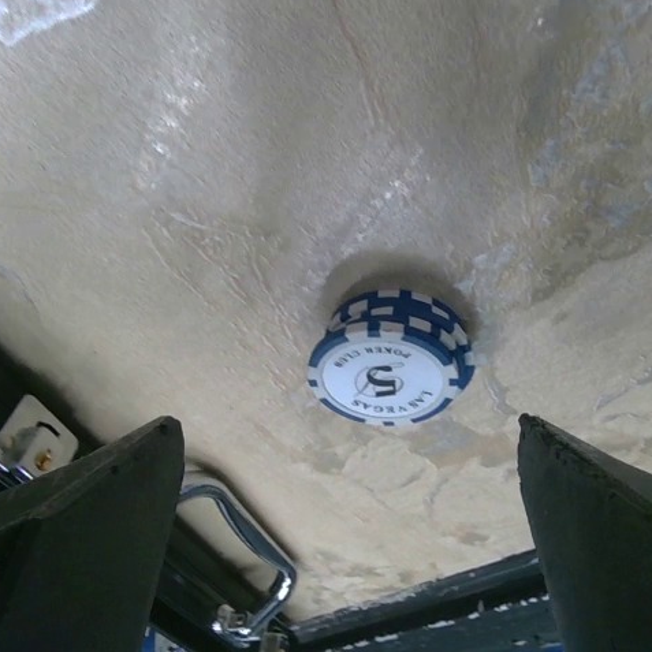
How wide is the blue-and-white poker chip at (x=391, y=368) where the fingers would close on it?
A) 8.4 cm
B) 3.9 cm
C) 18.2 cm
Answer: B)
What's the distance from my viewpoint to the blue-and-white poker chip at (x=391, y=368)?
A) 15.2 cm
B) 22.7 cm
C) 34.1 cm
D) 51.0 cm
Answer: A)
